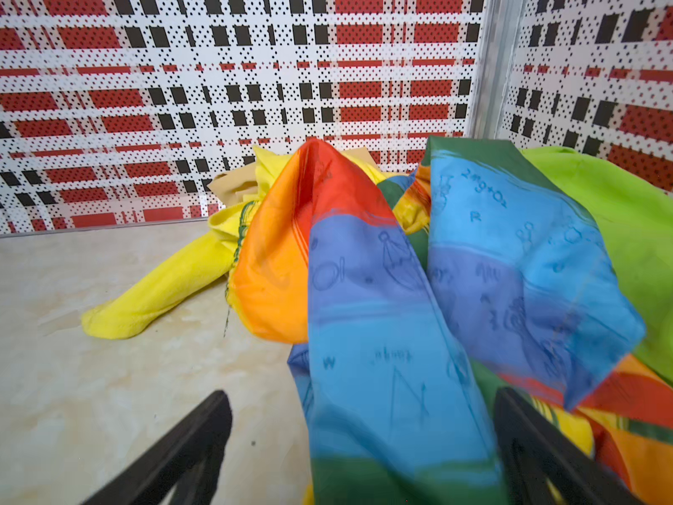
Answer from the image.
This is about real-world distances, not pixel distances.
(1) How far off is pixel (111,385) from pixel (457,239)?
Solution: That's roughly 29.0 centimetres.
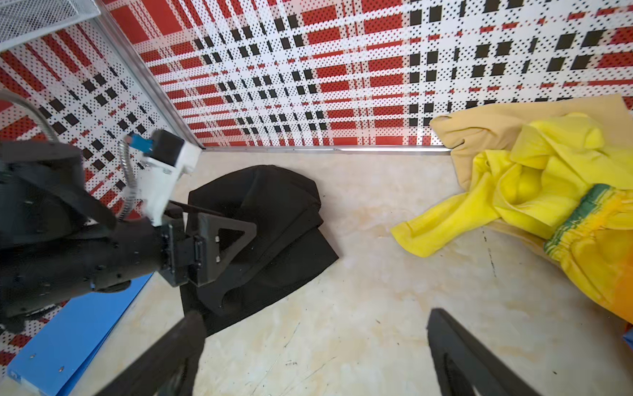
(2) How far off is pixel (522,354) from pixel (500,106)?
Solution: That's roughly 38.7 centimetres.
